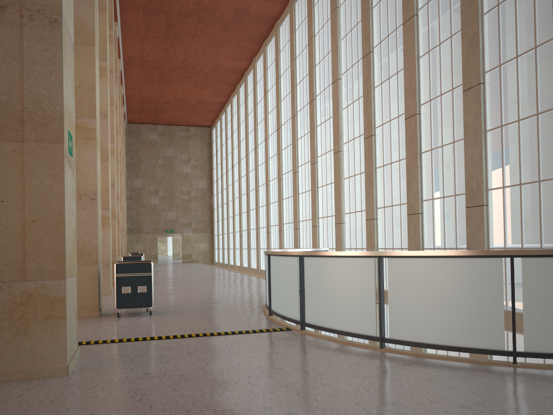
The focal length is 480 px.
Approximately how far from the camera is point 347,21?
76.4 feet

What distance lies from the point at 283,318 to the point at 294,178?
763 inches

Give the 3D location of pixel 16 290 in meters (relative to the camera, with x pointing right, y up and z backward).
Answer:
(-3.84, -1.23, -7.06)

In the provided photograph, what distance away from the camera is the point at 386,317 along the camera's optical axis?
1937 centimetres

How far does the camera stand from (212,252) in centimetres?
6179

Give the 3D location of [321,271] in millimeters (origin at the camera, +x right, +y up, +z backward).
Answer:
(934, -1325, -9955)

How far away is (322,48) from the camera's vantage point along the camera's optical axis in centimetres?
2633

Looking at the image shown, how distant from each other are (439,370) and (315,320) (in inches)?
136

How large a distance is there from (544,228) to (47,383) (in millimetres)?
11355

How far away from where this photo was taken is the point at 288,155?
32027 mm

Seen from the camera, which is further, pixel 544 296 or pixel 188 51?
pixel 188 51

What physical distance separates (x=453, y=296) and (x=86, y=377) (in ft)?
19.2

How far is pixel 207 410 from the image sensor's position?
5476mm

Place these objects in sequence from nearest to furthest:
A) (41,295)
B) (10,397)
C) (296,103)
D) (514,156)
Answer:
(10,397) → (41,295) → (514,156) → (296,103)

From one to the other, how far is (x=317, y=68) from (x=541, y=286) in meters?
21.8

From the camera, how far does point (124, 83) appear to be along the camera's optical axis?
4561 centimetres

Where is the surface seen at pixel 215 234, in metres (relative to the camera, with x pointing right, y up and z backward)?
(-7.79, -3.41, -61.19)

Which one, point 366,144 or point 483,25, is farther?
point 366,144

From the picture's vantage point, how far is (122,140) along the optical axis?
45.9 meters

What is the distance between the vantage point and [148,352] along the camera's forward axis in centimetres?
864

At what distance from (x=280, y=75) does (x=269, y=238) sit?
1156 cm

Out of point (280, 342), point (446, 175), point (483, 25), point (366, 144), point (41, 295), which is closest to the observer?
point (41, 295)

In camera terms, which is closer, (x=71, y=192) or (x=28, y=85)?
(x=28, y=85)
